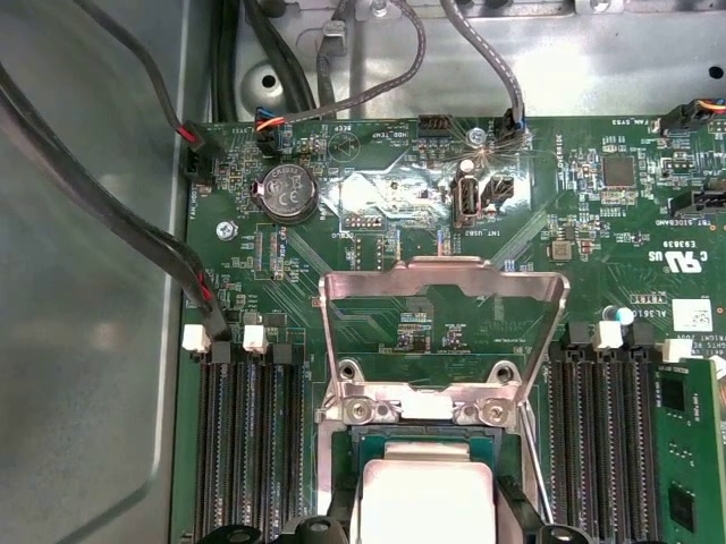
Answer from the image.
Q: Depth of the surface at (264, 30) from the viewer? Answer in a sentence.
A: I'd estimate 19.6 cm.
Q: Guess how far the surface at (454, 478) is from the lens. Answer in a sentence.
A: It's 14.0 cm away.
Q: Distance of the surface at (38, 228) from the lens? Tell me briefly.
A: Roughly 10.3 cm from the viewpoint.
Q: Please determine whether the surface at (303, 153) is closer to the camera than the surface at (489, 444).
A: no
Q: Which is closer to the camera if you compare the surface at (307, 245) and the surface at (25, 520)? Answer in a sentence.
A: It's the surface at (25, 520).
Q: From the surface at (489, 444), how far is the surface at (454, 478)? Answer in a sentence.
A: I'd say 1.8 cm.
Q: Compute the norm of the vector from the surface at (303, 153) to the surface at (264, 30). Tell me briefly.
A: approx 6.8 cm
